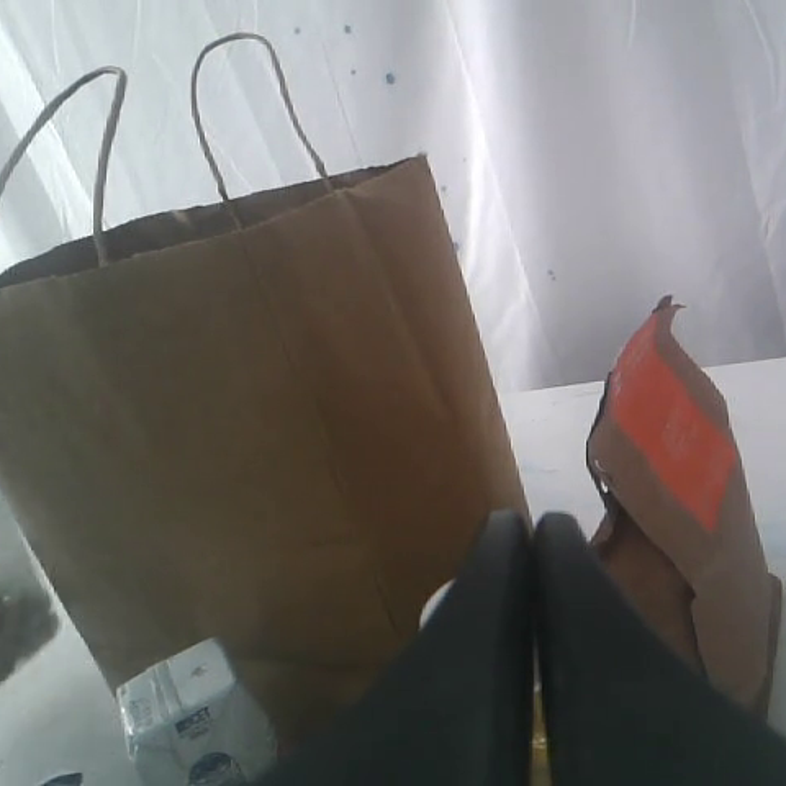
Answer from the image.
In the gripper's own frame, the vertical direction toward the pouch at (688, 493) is down.
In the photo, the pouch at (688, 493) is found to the right of the gripper.
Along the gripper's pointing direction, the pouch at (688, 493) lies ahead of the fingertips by 202 millimeters.
